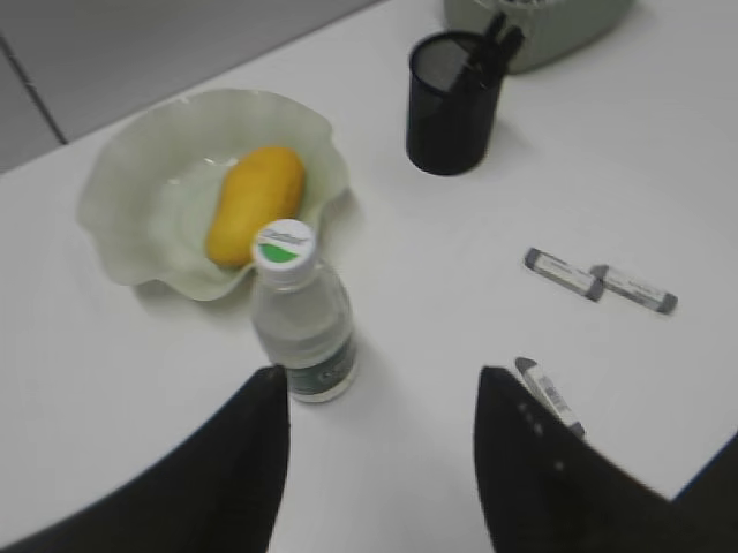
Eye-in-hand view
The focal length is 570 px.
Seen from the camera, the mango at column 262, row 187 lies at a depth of 45.0 centimeters.
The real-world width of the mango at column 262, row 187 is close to 5.7 centimeters.
